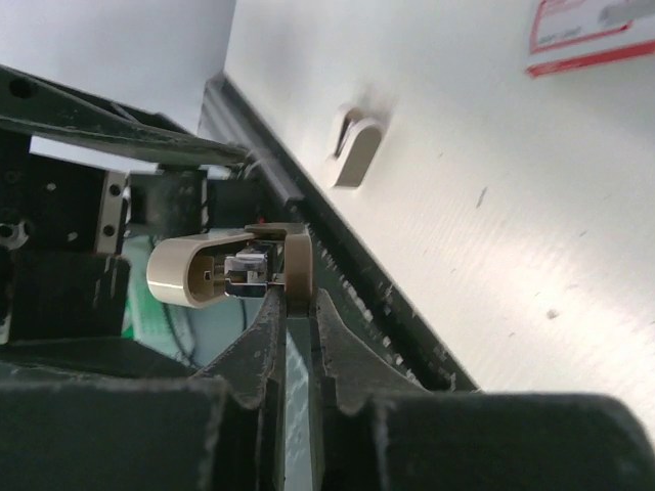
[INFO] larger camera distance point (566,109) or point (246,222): Point (246,222)
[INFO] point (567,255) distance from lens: 225 millimetres
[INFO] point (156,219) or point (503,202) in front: Point (503,202)
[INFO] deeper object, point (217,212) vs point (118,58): Point (118,58)
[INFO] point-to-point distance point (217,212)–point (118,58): 350 millimetres
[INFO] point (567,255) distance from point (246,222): 358 millimetres
